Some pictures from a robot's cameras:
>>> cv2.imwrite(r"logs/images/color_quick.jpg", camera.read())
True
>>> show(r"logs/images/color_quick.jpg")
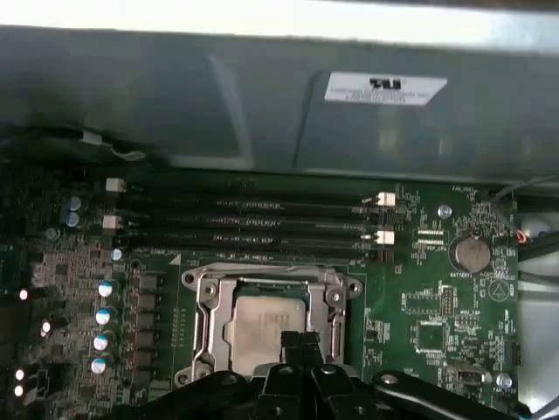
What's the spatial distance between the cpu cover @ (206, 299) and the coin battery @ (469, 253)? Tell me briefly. roughly 6 in
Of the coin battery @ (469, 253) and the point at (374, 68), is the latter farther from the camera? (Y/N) N.
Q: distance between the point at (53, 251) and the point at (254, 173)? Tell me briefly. Around 5 in.
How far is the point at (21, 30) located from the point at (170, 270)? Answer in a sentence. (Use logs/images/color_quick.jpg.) My estimate is 6 in.
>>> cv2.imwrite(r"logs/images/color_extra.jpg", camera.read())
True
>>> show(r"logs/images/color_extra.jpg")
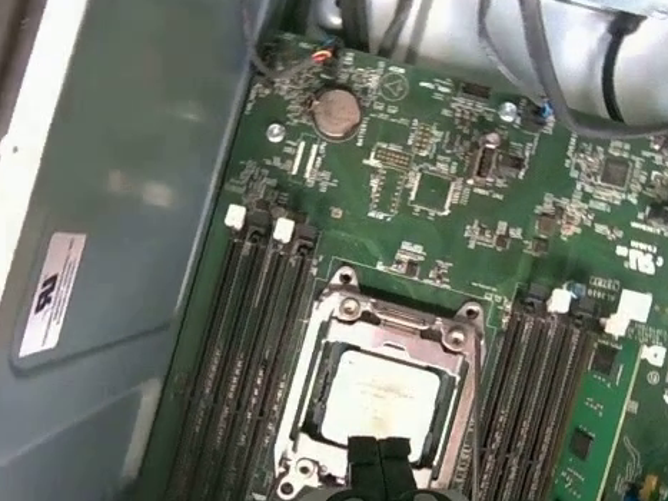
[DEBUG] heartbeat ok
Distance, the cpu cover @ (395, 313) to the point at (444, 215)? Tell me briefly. Around 2 in, point to point.
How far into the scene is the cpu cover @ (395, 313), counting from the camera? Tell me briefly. About 9 in.
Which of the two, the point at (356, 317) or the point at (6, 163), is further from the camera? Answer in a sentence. I think the point at (356, 317).
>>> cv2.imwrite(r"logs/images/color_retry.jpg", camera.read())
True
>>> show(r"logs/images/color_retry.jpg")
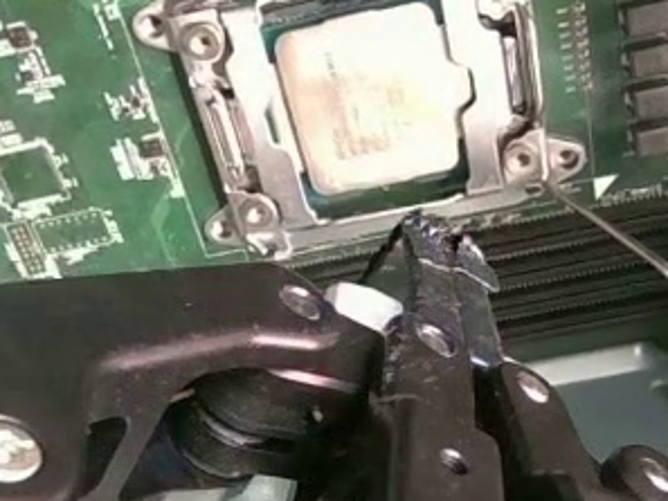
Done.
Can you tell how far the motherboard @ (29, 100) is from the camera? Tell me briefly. 9 in.
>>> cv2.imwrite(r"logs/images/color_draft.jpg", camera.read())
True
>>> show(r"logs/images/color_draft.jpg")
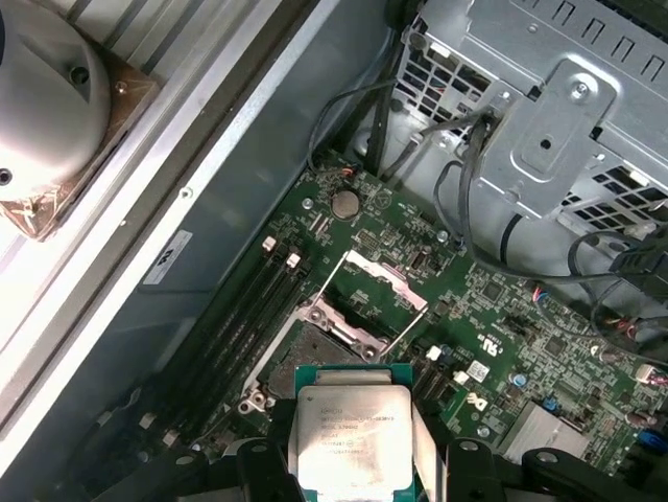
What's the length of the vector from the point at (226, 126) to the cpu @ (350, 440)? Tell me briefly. roughly 5 in
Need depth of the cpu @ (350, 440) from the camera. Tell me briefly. Roughly 6 in from the viewpoint.
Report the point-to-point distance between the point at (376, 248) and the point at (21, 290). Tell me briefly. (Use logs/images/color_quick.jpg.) Somewhere around 8 in.
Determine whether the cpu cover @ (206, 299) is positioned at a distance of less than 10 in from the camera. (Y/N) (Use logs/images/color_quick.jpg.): Y.
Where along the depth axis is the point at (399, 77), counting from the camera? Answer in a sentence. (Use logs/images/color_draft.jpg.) It's 11 in away.
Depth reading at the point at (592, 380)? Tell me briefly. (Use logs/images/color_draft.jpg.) Roughly 11 in.
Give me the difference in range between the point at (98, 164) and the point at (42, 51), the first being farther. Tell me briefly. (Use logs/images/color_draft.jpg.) About 2 in further away.
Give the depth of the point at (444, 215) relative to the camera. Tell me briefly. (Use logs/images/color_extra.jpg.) 10 in, roughly.
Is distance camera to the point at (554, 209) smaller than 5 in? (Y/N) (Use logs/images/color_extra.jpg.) N.
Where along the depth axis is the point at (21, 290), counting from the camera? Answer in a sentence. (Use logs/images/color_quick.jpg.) It's 7 in away.
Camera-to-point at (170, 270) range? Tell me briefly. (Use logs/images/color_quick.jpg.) Close to 8 in.
